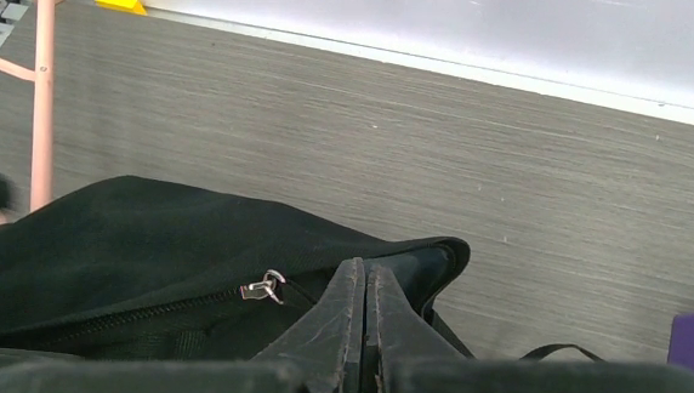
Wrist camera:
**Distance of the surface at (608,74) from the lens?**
approx. 17.8 inches

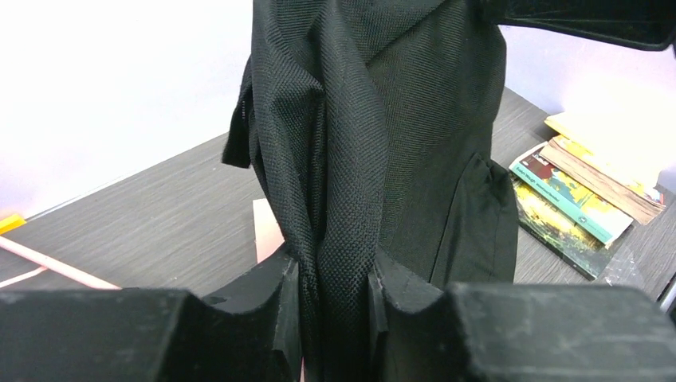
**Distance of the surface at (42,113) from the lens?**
approx. 18.9 inches

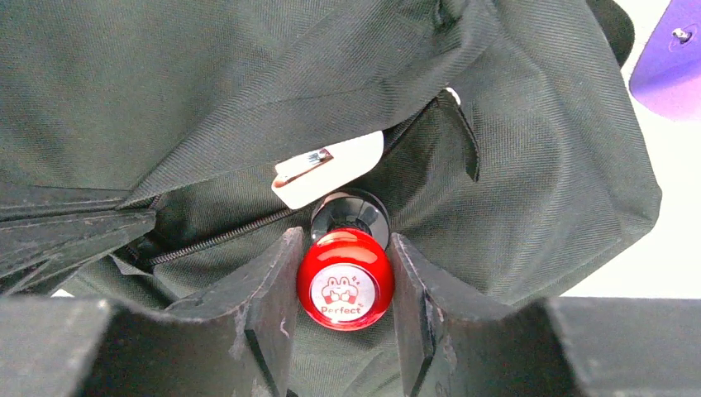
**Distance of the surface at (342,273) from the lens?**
approx. 4.8 inches

